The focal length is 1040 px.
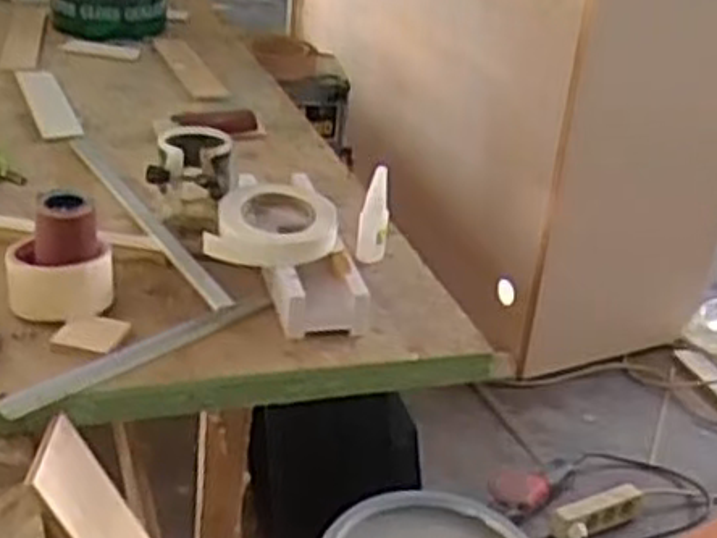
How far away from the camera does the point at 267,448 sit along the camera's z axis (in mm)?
1407

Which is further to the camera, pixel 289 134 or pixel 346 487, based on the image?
pixel 346 487

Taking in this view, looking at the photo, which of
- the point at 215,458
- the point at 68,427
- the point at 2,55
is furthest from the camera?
the point at 2,55

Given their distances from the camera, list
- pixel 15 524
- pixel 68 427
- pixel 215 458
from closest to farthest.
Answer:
pixel 15 524 → pixel 68 427 → pixel 215 458

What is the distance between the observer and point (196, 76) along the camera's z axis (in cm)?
158.8

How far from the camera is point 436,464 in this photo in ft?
7.22

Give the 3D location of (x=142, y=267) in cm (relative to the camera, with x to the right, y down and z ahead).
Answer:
(-20.8, -0.2, 100.9)

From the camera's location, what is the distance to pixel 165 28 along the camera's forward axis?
176.9cm

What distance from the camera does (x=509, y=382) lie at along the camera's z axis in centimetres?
243.8

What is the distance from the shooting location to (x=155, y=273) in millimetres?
1007

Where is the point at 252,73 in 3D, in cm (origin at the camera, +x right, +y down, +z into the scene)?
(-17.3, -32.0, 170.8)

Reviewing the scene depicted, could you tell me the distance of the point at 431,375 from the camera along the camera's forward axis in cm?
94.6

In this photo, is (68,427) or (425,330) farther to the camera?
(425,330)

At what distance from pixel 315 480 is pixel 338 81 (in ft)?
3.15

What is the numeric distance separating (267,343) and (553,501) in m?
1.30

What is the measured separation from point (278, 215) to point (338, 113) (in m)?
1.13

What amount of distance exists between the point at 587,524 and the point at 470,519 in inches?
23.32

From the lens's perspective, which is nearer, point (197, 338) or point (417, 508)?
point (197, 338)

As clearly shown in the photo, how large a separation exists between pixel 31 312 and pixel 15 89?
0.63m

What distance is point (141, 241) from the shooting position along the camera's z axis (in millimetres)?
1032

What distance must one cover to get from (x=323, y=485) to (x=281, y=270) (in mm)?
610

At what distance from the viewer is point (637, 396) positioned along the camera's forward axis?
244.2 cm

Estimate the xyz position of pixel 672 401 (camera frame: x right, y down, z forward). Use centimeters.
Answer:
(73.9, 31.2, 243.9)
